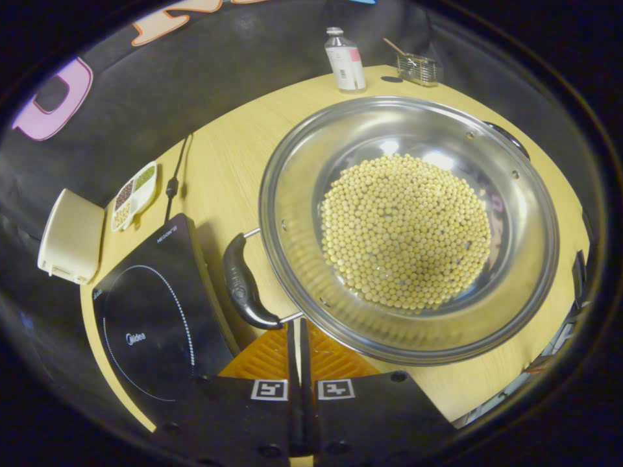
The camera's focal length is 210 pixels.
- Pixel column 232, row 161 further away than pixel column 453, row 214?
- Yes.
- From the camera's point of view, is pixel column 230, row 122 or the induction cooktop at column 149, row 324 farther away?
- Pixel column 230, row 122.
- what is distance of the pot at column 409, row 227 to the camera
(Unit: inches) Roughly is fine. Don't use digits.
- Eight inches.
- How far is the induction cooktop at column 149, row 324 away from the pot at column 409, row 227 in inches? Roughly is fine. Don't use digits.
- Twelve inches.
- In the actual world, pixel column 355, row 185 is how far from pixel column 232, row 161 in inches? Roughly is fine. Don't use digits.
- Eight inches.
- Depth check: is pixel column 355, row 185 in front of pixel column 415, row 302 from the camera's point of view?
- No.
